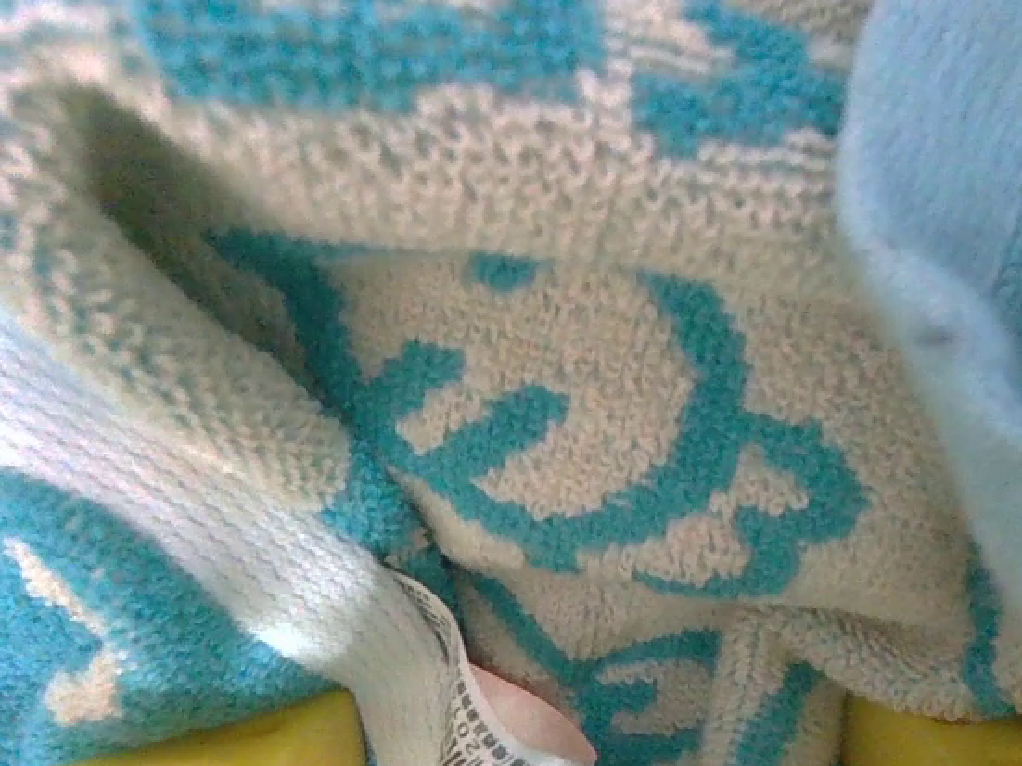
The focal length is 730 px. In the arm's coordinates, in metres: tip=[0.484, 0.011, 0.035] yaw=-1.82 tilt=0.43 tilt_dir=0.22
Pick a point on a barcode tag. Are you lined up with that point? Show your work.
Barcode tag: at (503, 761)
Spot straight below the gripper: (604, 720)
Error right in the image ≈ -0.009 m
Error up in the image ≈ 0.000 m
Image right, in the arm's axes = (cos(yaw), sin(yaw)) = (cos(-1.82), sin(-1.82)) = (-0.247, -0.969)
Image up, in the arm's axes = (-sin(yaw), cos(yaw)) = (0.969, -0.247)
Move = error right × image right + error up × image up = -0.009 × (-0.247, -0.969) + 0.000 × (0.969, -0.247) = (0.002, 0.009) m
Goal = tip + move = (0.484, 0.011) + (0.002, 0.009) = (0.486, 0.020) m
Distance to move = √(0.002² + 0.009²) = 0.009 m
Lined up (within 0.02 m)? 0.009 < 0.02, so yes
